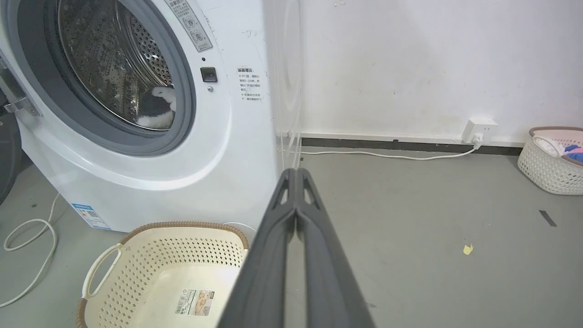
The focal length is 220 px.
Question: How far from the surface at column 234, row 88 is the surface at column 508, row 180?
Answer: Somewhere around 102.3 centimetres.

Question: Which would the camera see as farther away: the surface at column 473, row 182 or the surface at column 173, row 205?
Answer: The surface at column 473, row 182.

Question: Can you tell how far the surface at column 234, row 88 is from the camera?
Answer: Roughly 32.3 centimetres.

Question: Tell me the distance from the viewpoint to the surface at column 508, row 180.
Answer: I'd say 79.2 centimetres.

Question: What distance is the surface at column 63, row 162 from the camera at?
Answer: The surface at column 63, row 162 sits about 49.0 centimetres away.

